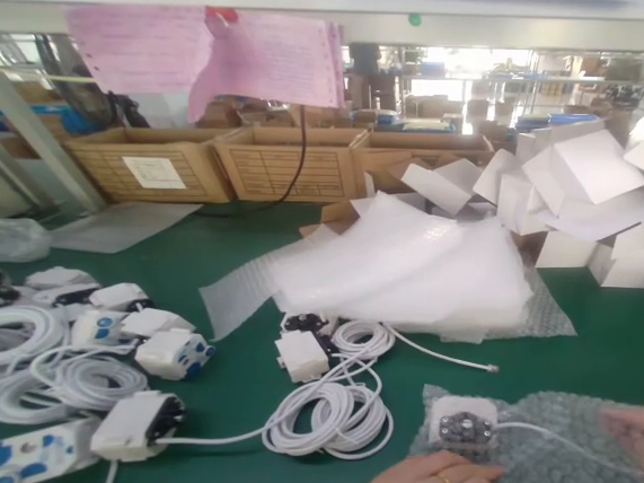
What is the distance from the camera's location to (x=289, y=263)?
1.817ft

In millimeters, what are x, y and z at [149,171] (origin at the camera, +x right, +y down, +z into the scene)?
(-358, -200, 988)

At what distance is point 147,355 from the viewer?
0.456 m

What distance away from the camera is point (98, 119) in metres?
1.519

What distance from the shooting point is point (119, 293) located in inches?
22.61

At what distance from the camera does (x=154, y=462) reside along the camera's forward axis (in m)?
0.392

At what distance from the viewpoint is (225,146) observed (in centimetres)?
96.1

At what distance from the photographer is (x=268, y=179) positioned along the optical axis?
983 millimetres

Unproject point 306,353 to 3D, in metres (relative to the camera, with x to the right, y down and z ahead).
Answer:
(-0.014, 0.170, 0.421)

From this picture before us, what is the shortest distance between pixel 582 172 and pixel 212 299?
1.849 feet

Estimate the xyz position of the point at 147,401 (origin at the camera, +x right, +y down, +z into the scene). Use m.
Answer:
(-0.158, 0.207, 0.399)

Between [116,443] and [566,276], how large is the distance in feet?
2.055

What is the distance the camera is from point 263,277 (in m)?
0.550

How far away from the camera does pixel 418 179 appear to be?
668mm
